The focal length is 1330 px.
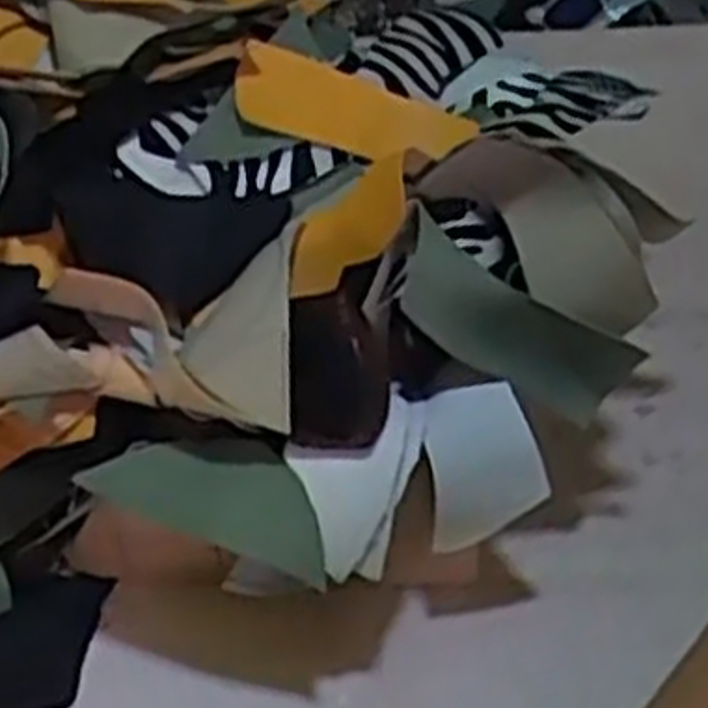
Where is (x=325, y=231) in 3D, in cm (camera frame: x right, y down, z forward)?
(-1.3, -5.5, 59.5)

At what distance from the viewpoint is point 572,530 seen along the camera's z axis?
66.8 centimetres

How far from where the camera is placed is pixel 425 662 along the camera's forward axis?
62.2 centimetres

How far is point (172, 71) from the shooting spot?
606mm

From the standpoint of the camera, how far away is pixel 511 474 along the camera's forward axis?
22.90 inches

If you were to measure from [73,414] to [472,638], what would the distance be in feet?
0.685

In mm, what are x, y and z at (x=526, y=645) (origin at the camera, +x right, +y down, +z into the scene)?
(79, 132, 620)

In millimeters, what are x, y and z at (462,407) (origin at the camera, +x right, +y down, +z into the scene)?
(47, 23, 583)

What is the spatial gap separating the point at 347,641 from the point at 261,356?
0.168 m

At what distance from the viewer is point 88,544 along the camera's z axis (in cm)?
64.0

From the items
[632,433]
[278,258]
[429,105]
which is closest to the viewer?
[278,258]

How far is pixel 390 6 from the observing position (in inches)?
48.52

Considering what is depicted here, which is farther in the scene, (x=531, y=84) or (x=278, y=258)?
(x=531, y=84)

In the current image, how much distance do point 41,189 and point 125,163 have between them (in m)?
0.038

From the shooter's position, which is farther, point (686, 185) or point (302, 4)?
point (686, 185)

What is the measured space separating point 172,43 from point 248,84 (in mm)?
48

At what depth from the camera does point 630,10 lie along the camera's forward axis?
118.1 cm

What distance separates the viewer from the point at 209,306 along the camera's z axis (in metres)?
0.595

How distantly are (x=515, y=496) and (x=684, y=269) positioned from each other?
0.285 meters

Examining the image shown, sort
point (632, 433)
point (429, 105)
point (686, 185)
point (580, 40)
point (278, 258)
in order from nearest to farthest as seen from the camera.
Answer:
point (278, 258)
point (429, 105)
point (632, 433)
point (686, 185)
point (580, 40)

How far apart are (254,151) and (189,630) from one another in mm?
227

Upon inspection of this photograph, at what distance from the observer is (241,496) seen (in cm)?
55.9

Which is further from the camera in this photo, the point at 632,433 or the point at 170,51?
the point at 632,433
